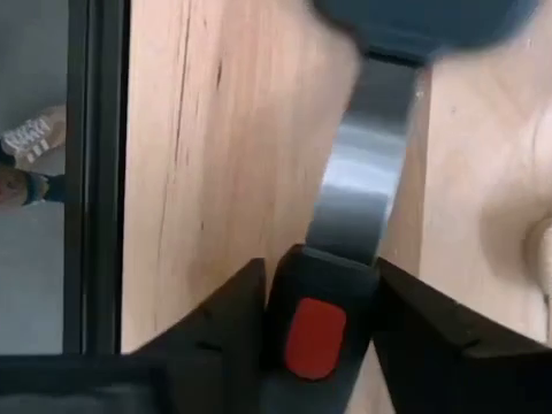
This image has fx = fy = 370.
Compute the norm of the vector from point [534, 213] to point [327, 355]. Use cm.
6.6 cm
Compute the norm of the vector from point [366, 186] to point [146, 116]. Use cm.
6.7 cm
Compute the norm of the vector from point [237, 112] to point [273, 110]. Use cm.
1.1 cm
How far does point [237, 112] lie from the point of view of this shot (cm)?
10.3 cm
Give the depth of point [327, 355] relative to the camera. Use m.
0.080 m
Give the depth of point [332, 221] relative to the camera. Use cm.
8.2 cm
